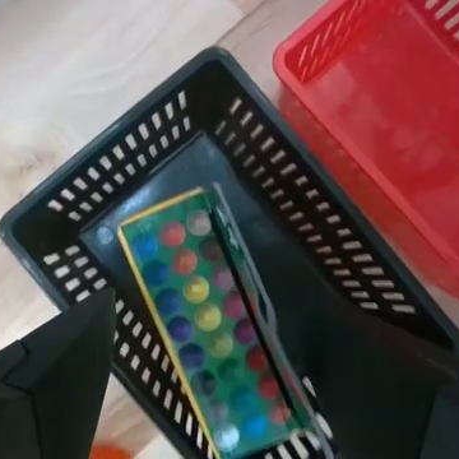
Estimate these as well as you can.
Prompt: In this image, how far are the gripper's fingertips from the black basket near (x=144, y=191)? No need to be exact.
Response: 110 mm

